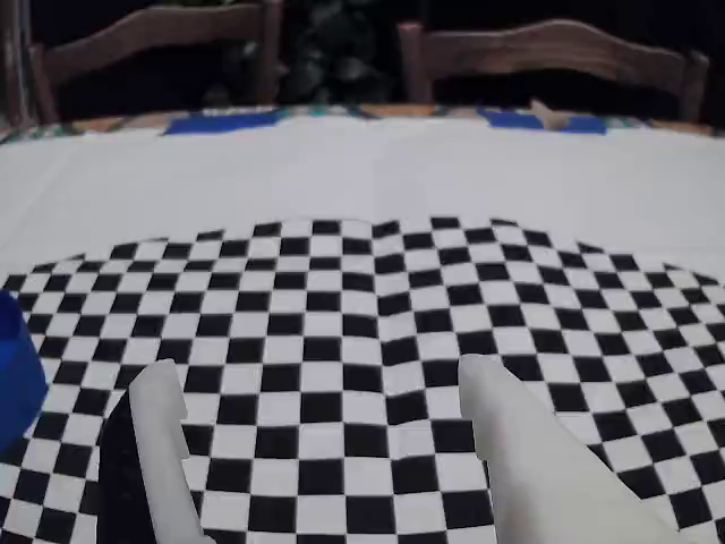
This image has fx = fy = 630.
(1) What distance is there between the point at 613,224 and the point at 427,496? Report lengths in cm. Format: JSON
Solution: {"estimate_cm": 27.6}
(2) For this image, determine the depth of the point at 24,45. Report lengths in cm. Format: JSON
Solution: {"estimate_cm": 88.3}
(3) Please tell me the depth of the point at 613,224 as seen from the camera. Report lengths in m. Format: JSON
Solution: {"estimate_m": 0.440}
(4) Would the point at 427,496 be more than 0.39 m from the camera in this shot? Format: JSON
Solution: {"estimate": false}
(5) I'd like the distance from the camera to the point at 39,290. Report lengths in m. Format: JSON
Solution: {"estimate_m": 0.340}
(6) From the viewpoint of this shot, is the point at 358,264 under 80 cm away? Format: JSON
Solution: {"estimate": true}
